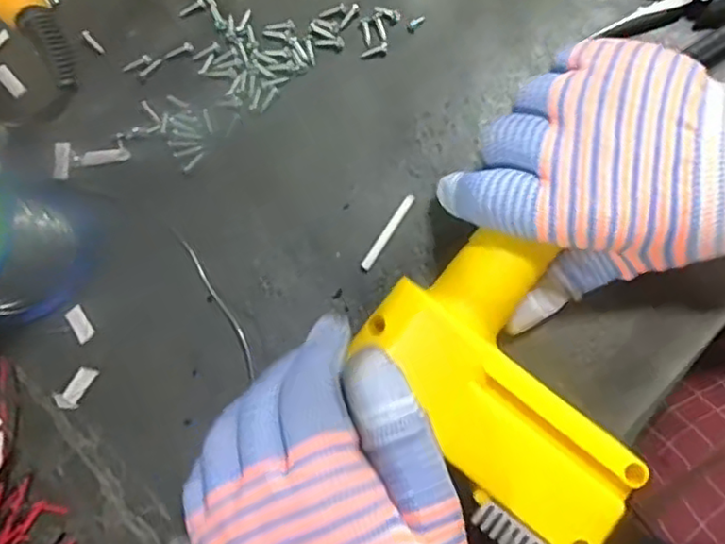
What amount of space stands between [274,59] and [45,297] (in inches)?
6.07

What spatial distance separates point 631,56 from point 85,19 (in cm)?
26.6

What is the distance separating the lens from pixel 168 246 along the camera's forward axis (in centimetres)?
30.5

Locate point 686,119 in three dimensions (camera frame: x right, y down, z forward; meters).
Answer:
(0.119, -0.056, 0.216)

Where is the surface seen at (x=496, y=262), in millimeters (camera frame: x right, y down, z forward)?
(54, -4, 246)

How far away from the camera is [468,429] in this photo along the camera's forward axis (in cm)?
23.6

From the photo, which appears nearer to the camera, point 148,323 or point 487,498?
point 487,498

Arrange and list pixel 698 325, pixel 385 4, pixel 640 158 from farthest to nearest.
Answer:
pixel 385 4, pixel 698 325, pixel 640 158

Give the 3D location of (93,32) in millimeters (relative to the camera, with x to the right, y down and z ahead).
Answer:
(-135, -122, 321)

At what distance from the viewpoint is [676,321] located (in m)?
0.278

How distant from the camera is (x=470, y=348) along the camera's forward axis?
9.34 inches

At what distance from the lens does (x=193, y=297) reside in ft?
0.986

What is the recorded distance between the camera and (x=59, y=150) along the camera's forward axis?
0.315 metres

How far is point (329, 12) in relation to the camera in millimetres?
306

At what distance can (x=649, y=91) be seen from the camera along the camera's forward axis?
219mm

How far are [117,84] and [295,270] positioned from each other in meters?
0.131

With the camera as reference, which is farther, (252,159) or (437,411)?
(252,159)

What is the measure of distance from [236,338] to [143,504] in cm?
8.2

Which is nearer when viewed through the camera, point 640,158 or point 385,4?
point 640,158

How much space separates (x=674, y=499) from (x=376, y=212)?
0.196m

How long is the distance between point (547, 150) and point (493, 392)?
93mm

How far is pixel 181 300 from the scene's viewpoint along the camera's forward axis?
0.301m

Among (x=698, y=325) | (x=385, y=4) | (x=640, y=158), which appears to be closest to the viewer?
(x=640, y=158)
